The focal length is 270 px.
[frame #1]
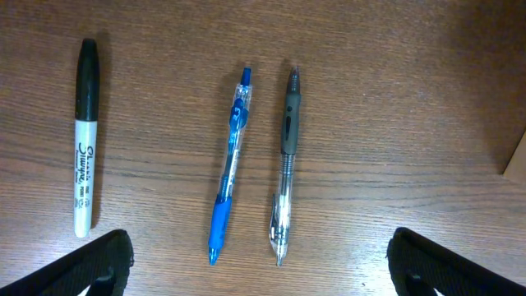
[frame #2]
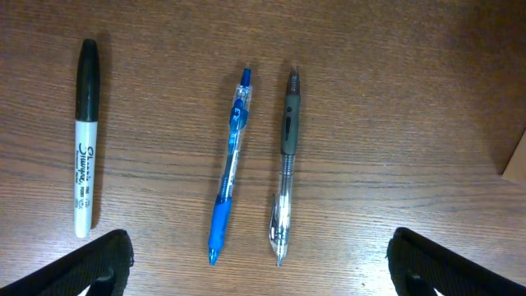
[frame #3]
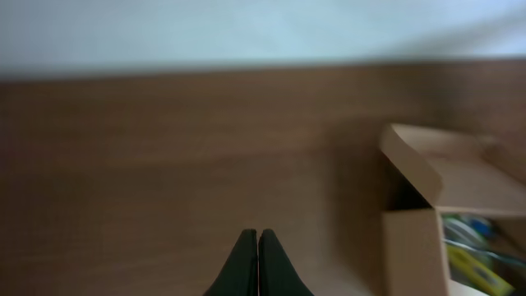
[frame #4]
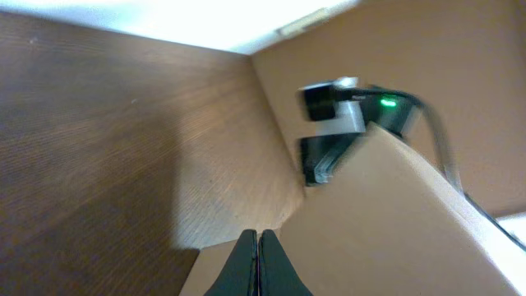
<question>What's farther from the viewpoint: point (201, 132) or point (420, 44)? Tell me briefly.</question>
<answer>Farther: point (420, 44)</answer>
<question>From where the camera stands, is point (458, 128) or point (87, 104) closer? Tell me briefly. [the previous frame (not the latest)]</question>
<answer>Point (87, 104), I think.</answer>
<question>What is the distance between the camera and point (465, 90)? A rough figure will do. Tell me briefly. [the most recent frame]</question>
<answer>That's 77 centimeters.</answer>
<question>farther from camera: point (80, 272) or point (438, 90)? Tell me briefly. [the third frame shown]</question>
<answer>I think point (438, 90).</answer>
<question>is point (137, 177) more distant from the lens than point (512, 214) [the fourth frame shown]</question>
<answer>no</answer>
